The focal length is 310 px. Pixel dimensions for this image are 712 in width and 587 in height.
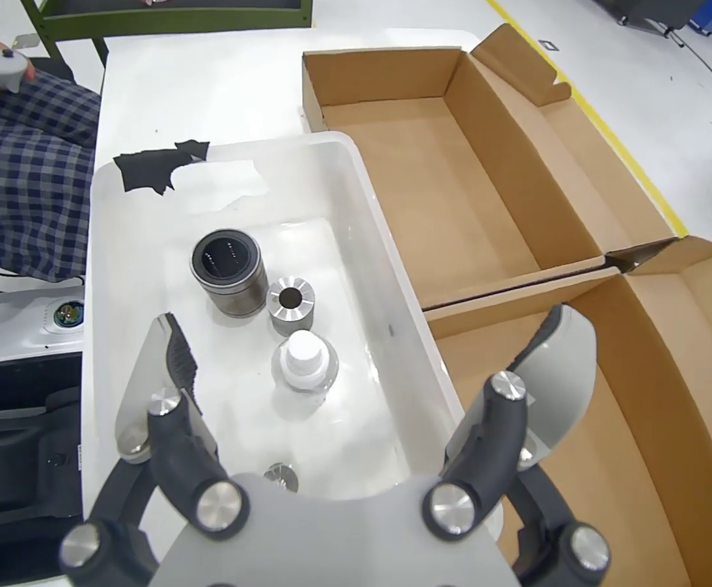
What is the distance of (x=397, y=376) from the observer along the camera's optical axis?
24.6 cm

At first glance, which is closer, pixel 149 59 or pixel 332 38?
pixel 149 59

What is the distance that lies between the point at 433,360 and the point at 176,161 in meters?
0.230

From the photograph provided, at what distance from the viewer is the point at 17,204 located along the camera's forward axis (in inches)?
14.00

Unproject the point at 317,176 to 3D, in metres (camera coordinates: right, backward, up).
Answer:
(-0.037, -0.280, 0.107)

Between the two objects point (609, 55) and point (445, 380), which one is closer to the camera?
point (445, 380)

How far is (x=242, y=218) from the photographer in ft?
0.979

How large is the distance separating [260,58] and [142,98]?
168 millimetres

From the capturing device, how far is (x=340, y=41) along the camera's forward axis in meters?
0.458

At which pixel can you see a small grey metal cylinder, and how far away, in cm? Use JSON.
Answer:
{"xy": [291, 304], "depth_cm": 24.1}

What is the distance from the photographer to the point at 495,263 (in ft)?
1.094

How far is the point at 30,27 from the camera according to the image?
3.971 feet

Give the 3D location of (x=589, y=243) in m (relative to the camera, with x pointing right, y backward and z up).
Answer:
(0.218, -0.284, 0.048)

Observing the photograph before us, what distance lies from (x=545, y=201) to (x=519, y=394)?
1.008 feet

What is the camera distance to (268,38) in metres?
0.440

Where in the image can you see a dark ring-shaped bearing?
[230, 271]

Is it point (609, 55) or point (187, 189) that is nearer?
point (187, 189)

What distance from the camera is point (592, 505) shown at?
25.1 centimetres

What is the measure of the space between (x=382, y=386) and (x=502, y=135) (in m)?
0.312
